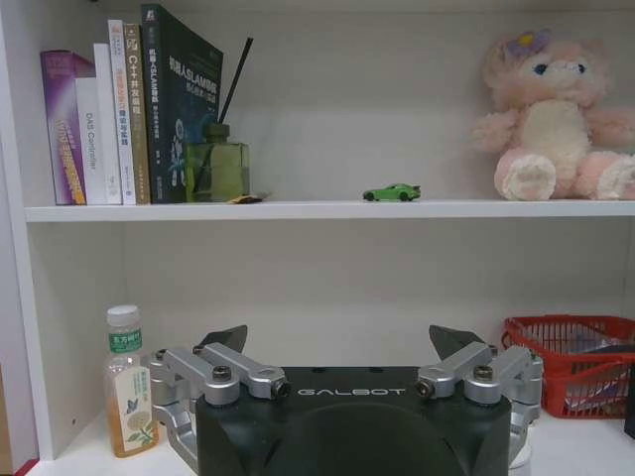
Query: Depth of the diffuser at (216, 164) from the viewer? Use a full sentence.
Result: The z-distance from the camera to the diffuser at (216, 164) is 58.4 cm.
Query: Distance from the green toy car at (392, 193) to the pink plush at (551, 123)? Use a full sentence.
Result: The pink plush at (551, 123) and the green toy car at (392, 193) sit about 27.3 cm from each other.
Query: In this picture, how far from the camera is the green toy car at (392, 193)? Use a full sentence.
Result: Seen from the camera, the green toy car at (392, 193) lies at a depth of 54.5 cm.
